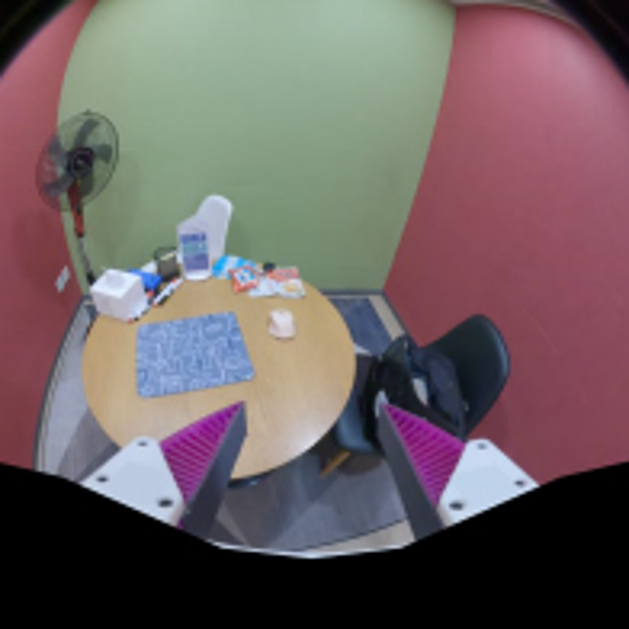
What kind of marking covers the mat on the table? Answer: The mat is covered with pale line designs on a blue background.
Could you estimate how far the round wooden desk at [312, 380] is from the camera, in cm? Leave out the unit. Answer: 69.0
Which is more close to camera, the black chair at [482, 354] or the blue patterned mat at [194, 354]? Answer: blue patterned mat
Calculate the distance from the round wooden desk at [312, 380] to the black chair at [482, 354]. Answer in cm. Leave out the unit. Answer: 62.2
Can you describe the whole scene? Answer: A round wooden table stands in a room with green and red walls, holding a blue mat, a white box and various small items and packets. A standing fan is on the left and a dark chair with dark items on it is on the right. Two gripper jaws with magenta ridged pads reach in from the bottom.
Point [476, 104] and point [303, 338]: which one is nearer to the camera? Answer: point [303, 338]
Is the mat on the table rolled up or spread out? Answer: Spread out flat
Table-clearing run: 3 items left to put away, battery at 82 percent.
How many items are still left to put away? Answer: There are 3 items left to put away.
